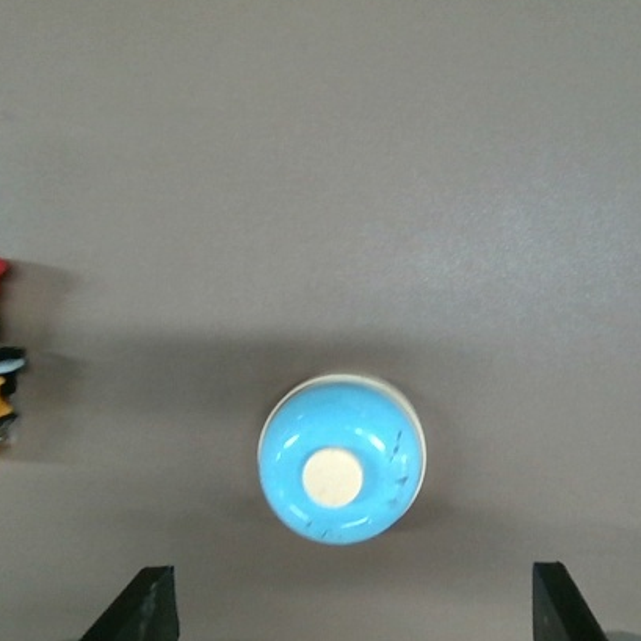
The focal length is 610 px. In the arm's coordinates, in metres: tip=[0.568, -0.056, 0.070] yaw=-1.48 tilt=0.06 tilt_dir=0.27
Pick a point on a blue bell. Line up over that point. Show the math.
Blue bell: pixel (344, 456)
Where the gripper would land: (362, 522)
Gap right in the image ≈ -0.005 m
Gap up in the image ≈ 0.024 m
Image right, in the arm's axes = (cos(yaw), sin(yaw)) = (cos(-1.48), sin(-1.48)) = (0.091, -0.996)
Image up, in the arm's axes = (-sin(yaw), cos(yaw)) = (0.996, 0.091)
Move = gap right · image right + gap up · image up = -0.005 · (0.091, -0.996) + 0.024 · (0.996, 0.091) = (0.023, 0.007) m
Goal = tip + move = (0.568, -0.056) + (0.023, 0.007) = (0.591, -0.049) m
Distance to move = √(0.023² + 0.007²) = 0.024 m
Already lined up (within 0.02 m)? 0.024 ≥ 0.02, so no
